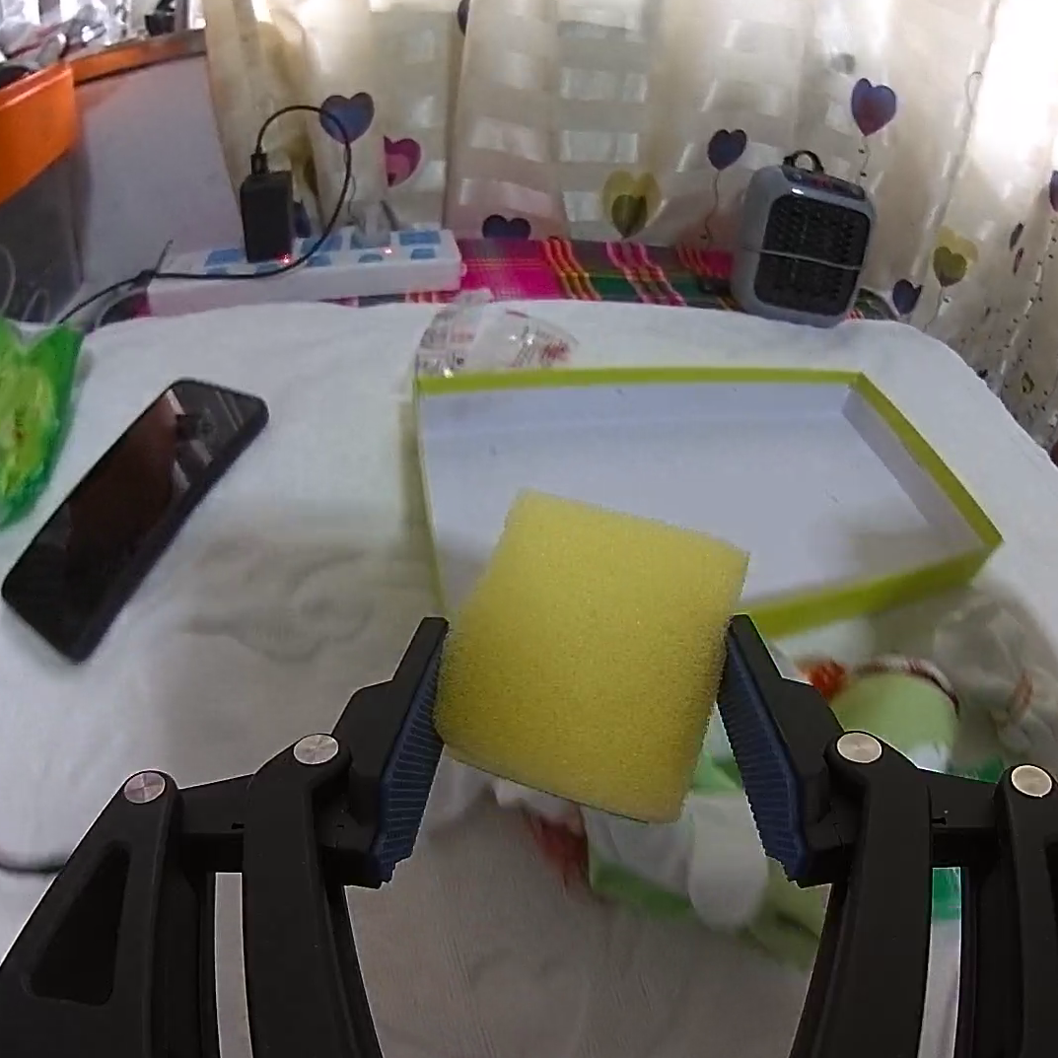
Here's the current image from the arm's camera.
[request] The yellow sponge width?
[reply] Roughly 5.0 cm.
[request] I want the one farther from the camera, the black phone or the power strip.
[reply] The power strip.
[request] What's the camera depth reading for the shallow lime-green box?
[reply] Roughly 31.9 cm.
[request] Please report the distance between the lens and the yellow sponge.
[reply] Roughly 10.7 cm.
[request] Determine the distance from the power strip located at (310, 268) to the black phone located at (132, 515).
[reply] Roughly 25.5 cm.
